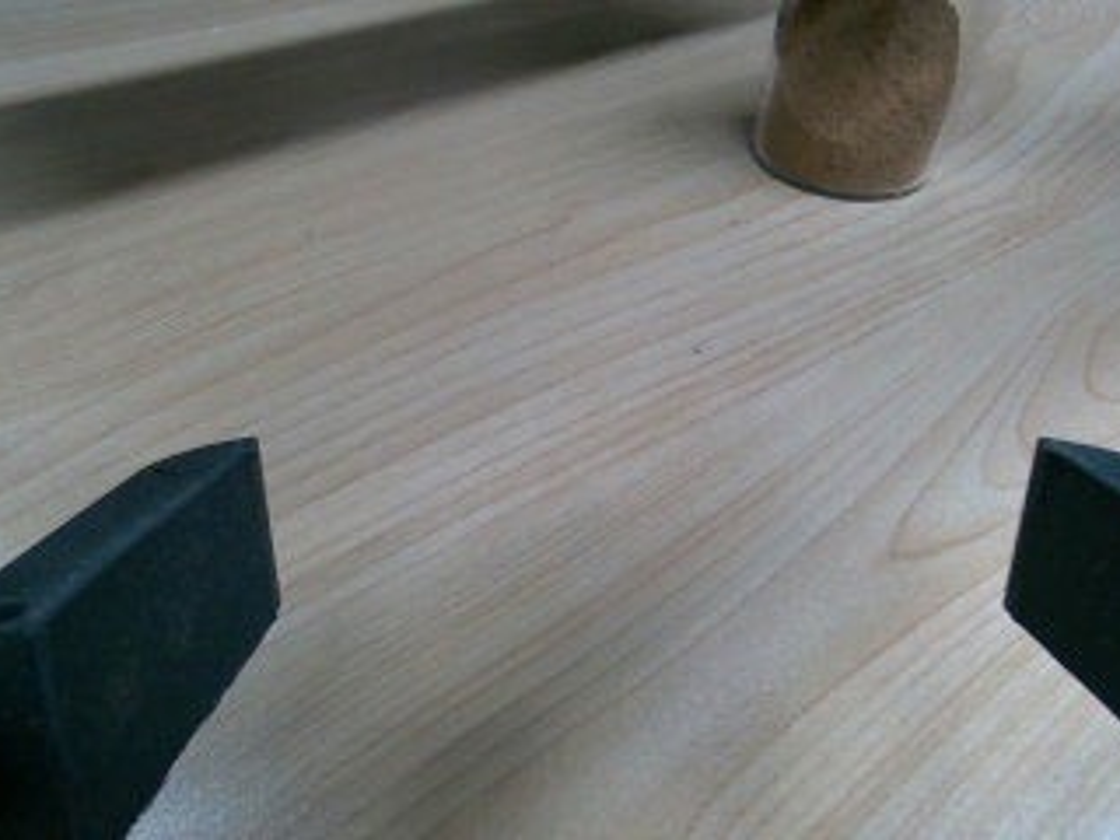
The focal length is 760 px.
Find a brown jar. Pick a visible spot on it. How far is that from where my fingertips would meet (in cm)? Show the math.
Where the fingertips would meet: pixel (628, 471), depth ≈ 11.4 cm
Brown jar: pixel (859, 106), depth ≈ 20.5 cm
Forward = object depth - fingertip depth = 20.5 - 11.4 = 9.1 cm
Right of the fingertips ≈ 7.1 cm
Down from the fingertips ≈ -9.3 cm
Distance = sqrt(forward^2 + right^2 + down^2) = sqrt(9.1^2 + 7.1^2 + (-9.3)^2) = 14.8 cm
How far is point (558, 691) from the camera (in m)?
0.12
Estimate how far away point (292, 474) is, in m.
0.15
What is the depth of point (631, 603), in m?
0.13
